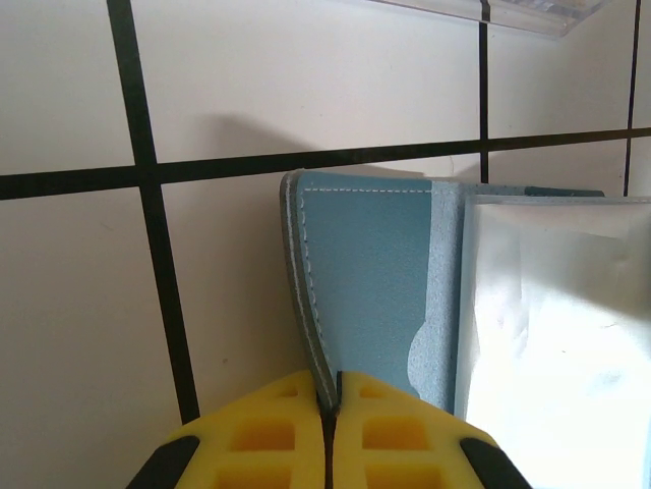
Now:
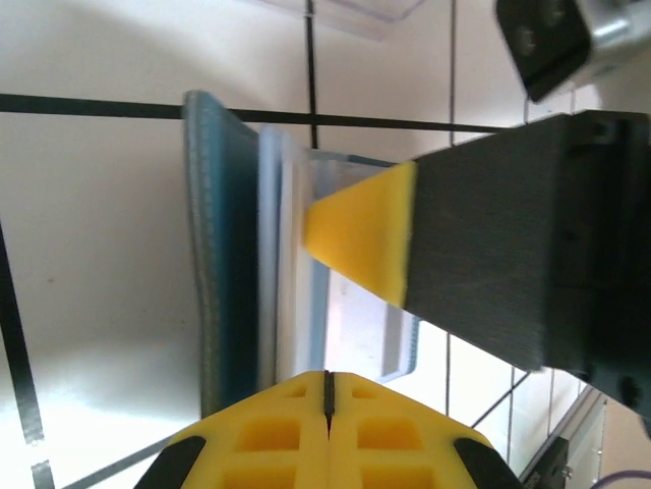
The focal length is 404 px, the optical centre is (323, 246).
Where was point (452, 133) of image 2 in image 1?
[629, 140]
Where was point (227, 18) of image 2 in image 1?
[398, 39]
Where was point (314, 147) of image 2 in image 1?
[483, 179]
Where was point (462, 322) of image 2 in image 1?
moved
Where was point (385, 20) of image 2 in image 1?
[565, 14]
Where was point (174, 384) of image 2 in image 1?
hidden
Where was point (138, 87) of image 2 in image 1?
[308, 131]
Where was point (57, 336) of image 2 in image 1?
hidden
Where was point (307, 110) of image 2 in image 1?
[477, 135]
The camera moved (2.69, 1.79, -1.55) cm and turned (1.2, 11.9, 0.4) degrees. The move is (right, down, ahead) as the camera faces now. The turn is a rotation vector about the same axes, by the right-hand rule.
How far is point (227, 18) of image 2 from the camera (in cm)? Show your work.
Same point in image 1: (398, 39)
Lens distortion: small
With the camera's turn undone = (398, 39) rotated by (-1.2, -11.9, -0.4) degrees = (312, 53)
Disparity in x = 312 − 227 = 85 px
Pixels from centre = 312 − 323 = -11 px
Depth = (focal length × move right − pixels from centre × move ahead) / disparity = (404 × 2.69 − (-11) × (-1.55)) / 85 = (1086.76 − 17.05) / 85 = 1069.71 / 85 = 12.6 cm
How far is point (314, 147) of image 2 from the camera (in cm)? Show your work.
Same point in image 1: (483, 179)
Lens distortion: small
With the camera's turn undone = (483, 179) rotated by (-1.2, -11.9, -0.4) degrees = (391, 190)
Disparity in x = 391 − 314 = 77 px
Pixels from centre = 391 − 323 = 68 px
Depth = (focal length × move right − pixels from centre × move ahead) / disparity = (404 × 2.69 − 68 × (-1.55)) / 77 = (1086.76 − (-105.4)) / 77 = 1192.16 / 77 = 15.5 cm
